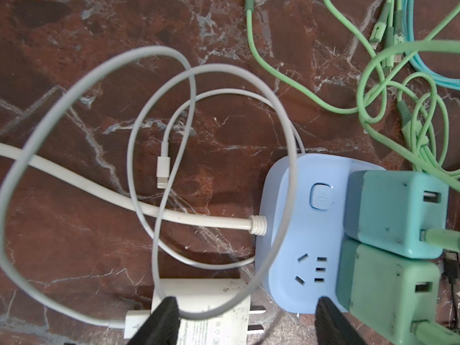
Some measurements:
Which way should the teal charger seen at (391,213) slide to reach the nearer side edge of the photo, left or right?
Answer: right
Which way in the image should the light green charger seen at (388,295) be dragged so it ends up nearer the blue power strip, left or right?
Answer: left
If this photo were printed on clear film and viewed from the front, would the light green charger seen at (388,295) be on the right or left of the blue power strip?
Answer: right
